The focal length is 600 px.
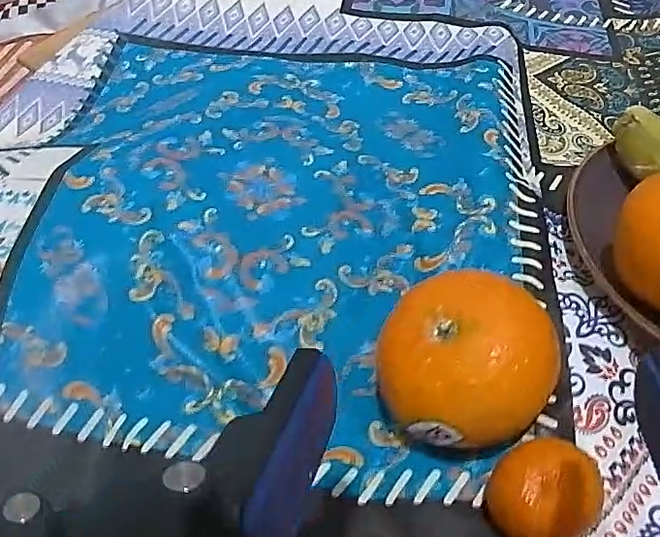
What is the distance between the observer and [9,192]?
24.1 centimetres

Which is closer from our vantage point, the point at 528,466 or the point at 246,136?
the point at 528,466

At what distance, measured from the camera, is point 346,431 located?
0.211m

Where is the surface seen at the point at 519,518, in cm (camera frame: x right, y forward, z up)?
(5.4, 16.5, -7.8)

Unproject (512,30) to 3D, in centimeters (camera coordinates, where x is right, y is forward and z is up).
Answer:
(12.1, 37.4, 16.5)

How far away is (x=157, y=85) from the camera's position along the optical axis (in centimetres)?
33.3

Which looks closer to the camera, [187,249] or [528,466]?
[528,466]

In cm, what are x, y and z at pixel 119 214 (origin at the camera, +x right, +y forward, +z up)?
(-8.8, 23.5, 2.0)

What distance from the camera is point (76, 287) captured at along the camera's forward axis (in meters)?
0.217

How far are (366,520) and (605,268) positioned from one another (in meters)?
0.137

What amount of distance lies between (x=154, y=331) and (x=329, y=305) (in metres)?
0.069

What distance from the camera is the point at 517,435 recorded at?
0.653 feet

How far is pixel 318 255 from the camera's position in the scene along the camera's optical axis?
248mm

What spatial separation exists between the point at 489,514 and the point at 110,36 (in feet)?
1.131

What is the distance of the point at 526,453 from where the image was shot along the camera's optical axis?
17.3 centimetres

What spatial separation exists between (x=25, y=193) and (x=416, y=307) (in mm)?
176

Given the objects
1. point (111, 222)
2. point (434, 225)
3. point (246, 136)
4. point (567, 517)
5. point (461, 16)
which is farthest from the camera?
point (461, 16)

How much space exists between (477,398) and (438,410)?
0.013 meters

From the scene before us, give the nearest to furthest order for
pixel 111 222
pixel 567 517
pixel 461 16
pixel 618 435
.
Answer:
pixel 567 517, pixel 618 435, pixel 111 222, pixel 461 16

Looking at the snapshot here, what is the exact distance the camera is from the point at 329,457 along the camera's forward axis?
0.206 metres

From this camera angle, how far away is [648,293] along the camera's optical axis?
193 mm

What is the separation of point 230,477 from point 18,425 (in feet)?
0.516

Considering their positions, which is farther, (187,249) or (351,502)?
(187,249)
